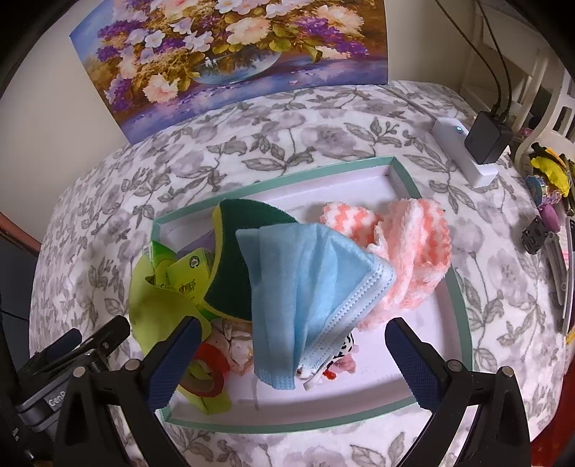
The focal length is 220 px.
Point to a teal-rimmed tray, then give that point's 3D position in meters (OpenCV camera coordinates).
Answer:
(395, 169), at (0.116, -0.093, 0.214)

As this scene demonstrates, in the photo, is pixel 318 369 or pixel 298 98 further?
pixel 298 98

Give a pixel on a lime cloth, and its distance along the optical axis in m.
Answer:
(158,302), 0.158 m

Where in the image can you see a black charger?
(482, 144)

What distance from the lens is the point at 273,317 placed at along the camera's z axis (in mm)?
97

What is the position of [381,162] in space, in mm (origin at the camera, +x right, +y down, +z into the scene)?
(99, -101, 216)

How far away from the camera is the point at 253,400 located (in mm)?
173

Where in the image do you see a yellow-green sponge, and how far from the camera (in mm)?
(234, 269), 157 mm

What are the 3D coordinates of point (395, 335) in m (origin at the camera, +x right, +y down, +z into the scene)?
(0.050, 0.040, 0.093)

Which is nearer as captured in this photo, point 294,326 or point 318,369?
point 294,326

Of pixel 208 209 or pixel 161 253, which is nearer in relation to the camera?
pixel 161 253

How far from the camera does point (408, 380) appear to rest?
0.077 m

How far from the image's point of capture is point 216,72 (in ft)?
0.954

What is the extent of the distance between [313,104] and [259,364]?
37.3cm

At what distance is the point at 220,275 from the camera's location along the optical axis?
0.496ft

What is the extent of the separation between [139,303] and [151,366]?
0.117 meters

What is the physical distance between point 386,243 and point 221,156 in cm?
26.1

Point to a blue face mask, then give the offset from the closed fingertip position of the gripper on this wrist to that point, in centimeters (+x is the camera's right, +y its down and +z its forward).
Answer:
(309, 287), offset (0.7, -2.1, -3.2)

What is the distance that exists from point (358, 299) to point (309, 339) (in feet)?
0.113

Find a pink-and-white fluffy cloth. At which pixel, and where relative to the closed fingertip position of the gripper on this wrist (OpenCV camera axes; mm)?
[413,266], offset (94, -26, 25)

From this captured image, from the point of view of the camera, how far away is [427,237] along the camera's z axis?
171 millimetres

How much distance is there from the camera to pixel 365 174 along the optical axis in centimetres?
23.2

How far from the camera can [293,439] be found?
0.502 feet
